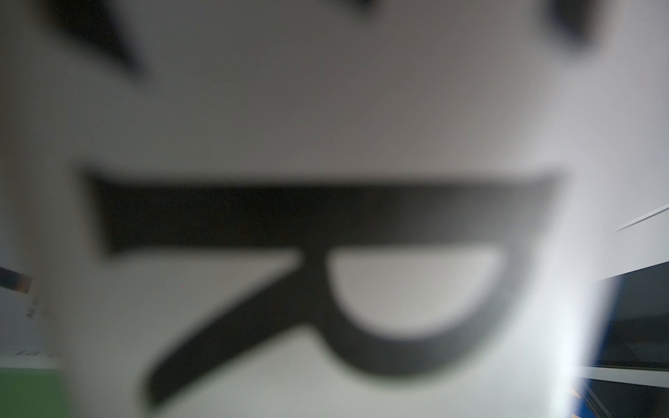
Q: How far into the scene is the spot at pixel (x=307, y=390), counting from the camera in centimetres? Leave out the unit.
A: 6.0
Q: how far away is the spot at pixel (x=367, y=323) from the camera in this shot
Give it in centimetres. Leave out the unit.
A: 8.5
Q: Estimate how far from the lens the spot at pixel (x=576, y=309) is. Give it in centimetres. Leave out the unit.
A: 9.2
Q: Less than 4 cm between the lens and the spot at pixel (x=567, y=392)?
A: no
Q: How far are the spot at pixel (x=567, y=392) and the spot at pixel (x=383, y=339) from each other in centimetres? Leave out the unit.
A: 8.4
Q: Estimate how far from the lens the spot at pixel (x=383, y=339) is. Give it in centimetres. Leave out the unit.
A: 8.7
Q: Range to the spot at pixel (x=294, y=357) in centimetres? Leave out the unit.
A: 8.4
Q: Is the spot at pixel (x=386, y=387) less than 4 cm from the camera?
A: no
